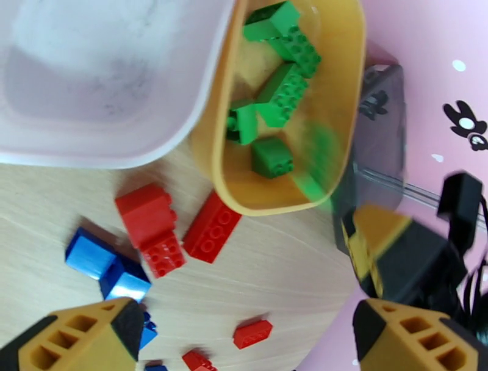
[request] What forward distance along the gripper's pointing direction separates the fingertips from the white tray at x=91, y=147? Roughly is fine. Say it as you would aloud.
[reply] Six centimetres.
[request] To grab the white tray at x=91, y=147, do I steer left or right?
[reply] Left.
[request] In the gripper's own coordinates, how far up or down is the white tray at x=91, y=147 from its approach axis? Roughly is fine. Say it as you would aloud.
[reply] Up by five centimetres.
